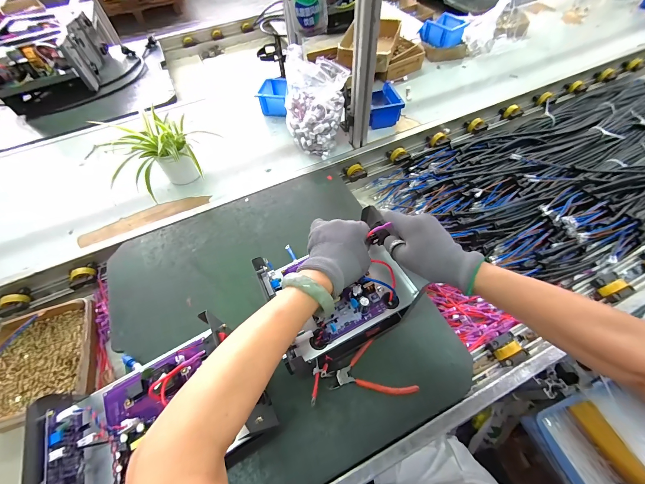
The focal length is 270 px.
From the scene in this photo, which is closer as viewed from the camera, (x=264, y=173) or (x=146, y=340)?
(x=146, y=340)

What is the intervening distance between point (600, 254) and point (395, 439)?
25.99 inches

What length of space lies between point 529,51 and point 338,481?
151.3cm

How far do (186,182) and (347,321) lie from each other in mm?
587

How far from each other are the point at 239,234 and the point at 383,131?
1.742 ft

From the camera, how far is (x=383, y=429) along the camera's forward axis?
1.412 ft

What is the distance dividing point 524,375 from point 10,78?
1.602 metres

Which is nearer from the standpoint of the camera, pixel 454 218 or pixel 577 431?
pixel 577 431

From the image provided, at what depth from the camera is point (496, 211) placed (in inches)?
28.50

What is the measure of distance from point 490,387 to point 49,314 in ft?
2.941

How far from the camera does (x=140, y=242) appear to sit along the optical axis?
64.4 cm

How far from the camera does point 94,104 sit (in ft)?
3.038

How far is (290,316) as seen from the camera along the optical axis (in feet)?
0.921

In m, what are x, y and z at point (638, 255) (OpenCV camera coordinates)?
(0.722, 0.030, 0.620)

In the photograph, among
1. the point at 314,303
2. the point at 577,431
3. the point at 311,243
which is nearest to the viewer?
the point at 314,303

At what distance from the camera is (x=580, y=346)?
0.285m

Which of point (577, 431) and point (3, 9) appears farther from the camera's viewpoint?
point (3, 9)

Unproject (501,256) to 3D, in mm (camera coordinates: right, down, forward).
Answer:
(432, 34, 653)

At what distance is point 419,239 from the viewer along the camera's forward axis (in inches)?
13.27

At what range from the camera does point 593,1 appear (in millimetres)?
1229

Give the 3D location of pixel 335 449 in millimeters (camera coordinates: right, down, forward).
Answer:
(20, 321, 420)

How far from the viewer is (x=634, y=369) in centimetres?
26.2

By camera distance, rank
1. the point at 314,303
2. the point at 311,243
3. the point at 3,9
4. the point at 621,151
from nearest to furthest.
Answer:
1. the point at 314,303
2. the point at 311,243
3. the point at 621,151
4. the point at 3,9
